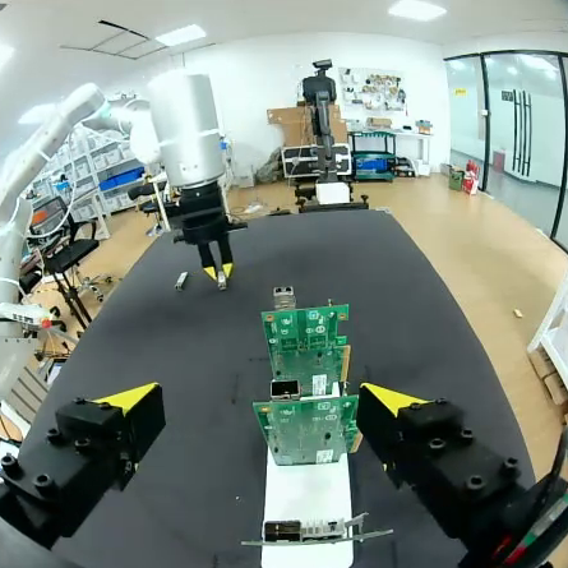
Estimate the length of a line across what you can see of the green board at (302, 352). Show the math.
Real span ≈ 6.6 cm
Edges: (269, 355), (348, 348)
Span in pixels = √((348 − 269)² + (355 − 348)²) = 79 px
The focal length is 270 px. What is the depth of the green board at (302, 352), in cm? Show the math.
Distance = focal length × real span ÷ span in pixels = 270 × 6.6 ÷ 79 = 22.6 cm
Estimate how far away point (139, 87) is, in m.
2.767
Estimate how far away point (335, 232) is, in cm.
60.6
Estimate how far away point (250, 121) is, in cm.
301.4
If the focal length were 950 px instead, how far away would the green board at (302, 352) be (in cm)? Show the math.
Distance = focal length × real span ÷ span in pixels = 950 × 6.6 ÷ 79 = 79.4 cm
